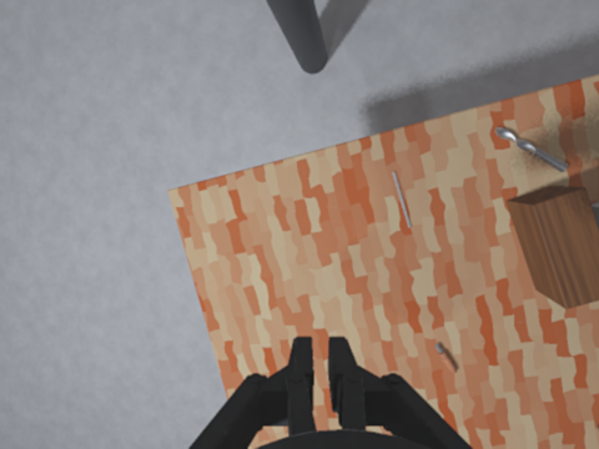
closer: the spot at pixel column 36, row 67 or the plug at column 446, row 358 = plug at column 446, row 358
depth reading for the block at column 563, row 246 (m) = 0.312
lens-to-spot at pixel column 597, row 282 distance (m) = 0.312
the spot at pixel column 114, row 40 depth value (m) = 1.130
